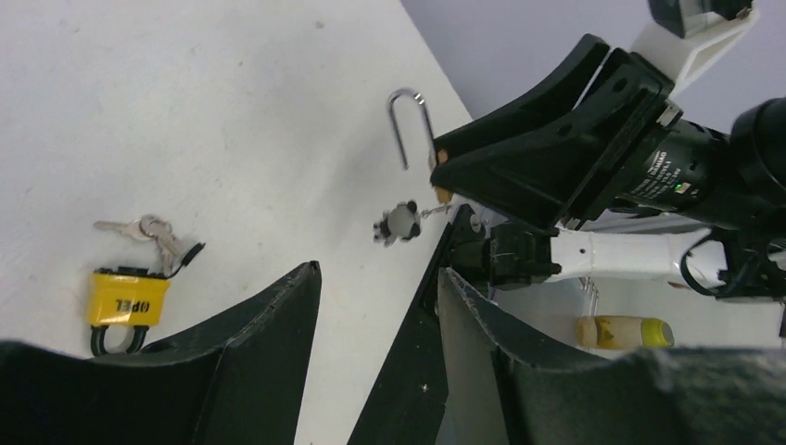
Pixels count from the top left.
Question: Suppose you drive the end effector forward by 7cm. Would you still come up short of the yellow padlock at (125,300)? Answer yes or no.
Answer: No

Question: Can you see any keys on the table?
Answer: Yes, on the left

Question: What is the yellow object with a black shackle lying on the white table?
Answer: A padlock

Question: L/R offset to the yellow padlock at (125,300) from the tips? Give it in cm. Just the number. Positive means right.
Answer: -18.0

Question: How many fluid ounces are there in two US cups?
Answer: There are 16 US fluid ounces in two US cups.

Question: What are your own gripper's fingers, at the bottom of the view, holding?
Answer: My gripper's fingers are open and not holding anything.

